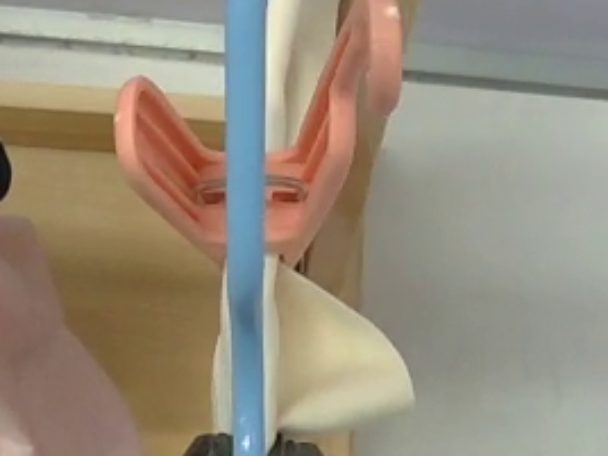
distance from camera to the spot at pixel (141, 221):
53 cm
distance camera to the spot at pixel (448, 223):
54 cm
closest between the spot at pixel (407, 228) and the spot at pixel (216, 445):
The spot at pixel (216, 445)
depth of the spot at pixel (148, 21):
59 cm
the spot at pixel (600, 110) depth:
58 cm
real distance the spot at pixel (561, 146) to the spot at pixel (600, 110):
4 cm
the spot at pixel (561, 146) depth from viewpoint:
57 cm
